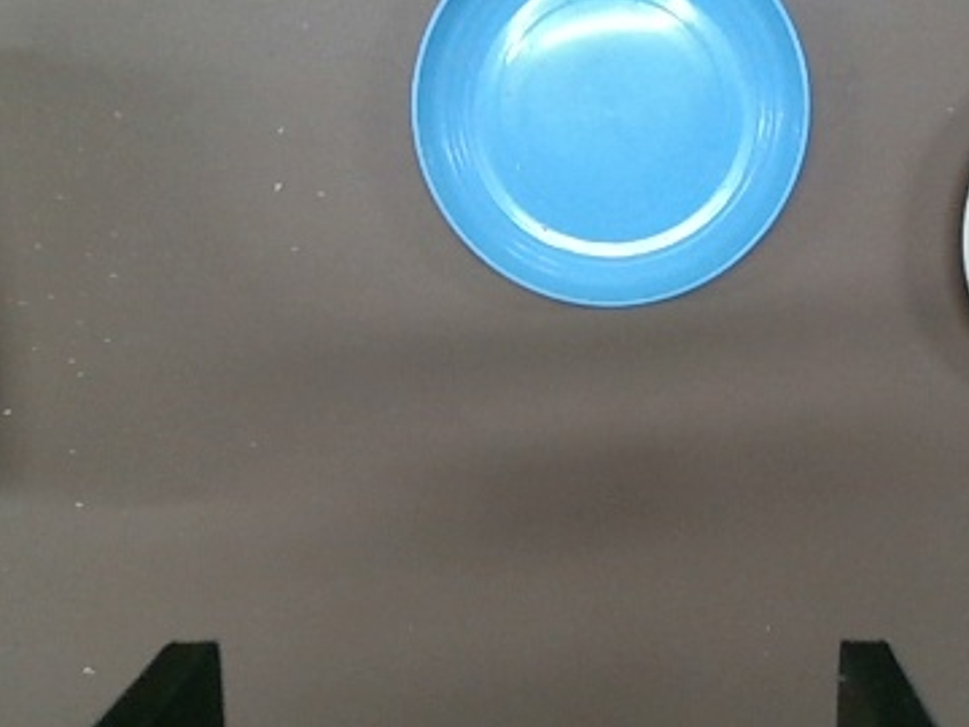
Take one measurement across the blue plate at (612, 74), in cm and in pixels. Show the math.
Actual size: about 20.0 cm
Edge pixels: (413, 106), (808, 106)
Apparent size = 808 - 413 = 395 px
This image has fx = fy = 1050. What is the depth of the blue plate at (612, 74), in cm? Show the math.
Distance from the camera = focal length * actual size / apparent size = 1050 * 20.0 / 395 = 53.2 cm
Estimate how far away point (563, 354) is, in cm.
56.9
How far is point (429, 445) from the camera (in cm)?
57.7
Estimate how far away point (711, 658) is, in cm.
59.8
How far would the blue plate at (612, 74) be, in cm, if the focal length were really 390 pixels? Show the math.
Distance from the camera = focal length * actual size / apparent size = 390 * 20.0 / 395 = 19.7 cm
